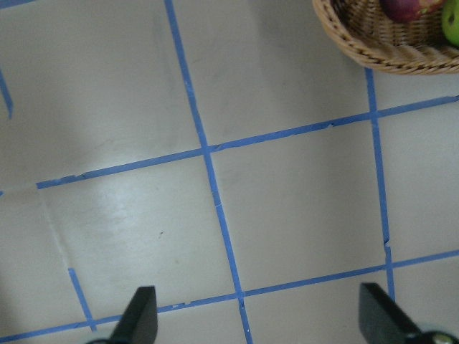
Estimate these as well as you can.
Q: Sideways move to line up with the red apple at (402, 11), please. Measure in cm. Answer in a sentence.
A: The sideways correction needed to align the end effector with the red apple at (402, 11) is 19.8 cm right.
Q: At what distance from the camera does the red apple at (402, 11) appear? Measure in cm. Answer in a sentence.
A: The distance between the lens and the red apple at (402, 11) is 40.9 cm.
